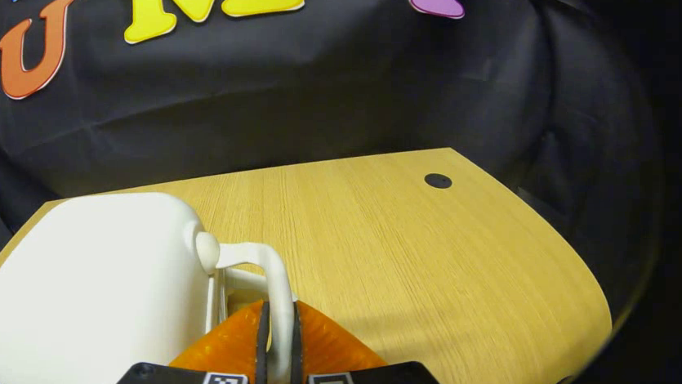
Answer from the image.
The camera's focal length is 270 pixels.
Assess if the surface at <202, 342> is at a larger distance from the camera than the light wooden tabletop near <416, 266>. Nope
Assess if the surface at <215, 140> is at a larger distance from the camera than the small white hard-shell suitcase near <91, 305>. Yep
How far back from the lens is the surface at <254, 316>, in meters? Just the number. 0.114
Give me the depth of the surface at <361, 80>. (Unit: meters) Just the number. 0.455
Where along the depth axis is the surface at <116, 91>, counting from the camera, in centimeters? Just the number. 32.2
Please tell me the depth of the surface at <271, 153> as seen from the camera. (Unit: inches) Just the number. 19.7
